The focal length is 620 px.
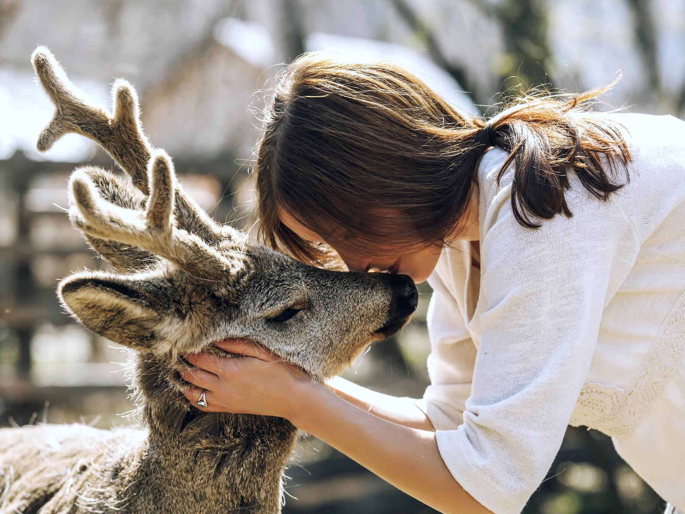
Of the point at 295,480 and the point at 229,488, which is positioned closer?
the point at 229,488

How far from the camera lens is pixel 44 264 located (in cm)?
799

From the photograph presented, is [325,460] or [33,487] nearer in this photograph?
[33,487]

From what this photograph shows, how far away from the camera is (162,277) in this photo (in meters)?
1.94

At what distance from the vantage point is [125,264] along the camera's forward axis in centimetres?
225

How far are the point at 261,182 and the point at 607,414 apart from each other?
141cm

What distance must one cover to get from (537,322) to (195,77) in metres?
6.20

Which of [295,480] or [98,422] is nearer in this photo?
[295,480]

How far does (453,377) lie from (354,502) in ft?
9.52

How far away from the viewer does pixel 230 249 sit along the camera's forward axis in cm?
217

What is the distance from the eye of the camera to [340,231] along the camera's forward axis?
211 centimetres

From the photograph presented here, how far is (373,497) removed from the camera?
4.99 metres

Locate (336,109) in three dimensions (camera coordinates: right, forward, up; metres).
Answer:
(-0.02, 2.03, 0.48)

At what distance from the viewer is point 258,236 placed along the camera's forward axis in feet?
8.35

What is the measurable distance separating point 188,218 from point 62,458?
1.24 m

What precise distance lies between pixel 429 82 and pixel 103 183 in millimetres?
1221

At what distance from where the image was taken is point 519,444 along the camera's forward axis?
163 cm

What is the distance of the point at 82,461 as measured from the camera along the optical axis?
2396mm

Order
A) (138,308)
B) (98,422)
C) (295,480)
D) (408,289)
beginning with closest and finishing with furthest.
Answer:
(138,308), (408,289), (295,480), (98,422)

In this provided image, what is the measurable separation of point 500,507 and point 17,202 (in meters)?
5.67

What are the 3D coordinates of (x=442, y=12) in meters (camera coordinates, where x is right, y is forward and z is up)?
(0.90, 5.66, 2.21)

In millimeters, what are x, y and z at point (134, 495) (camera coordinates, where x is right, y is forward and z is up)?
(-707, 2120, -813)

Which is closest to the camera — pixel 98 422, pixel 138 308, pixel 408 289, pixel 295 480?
pixel 138 308
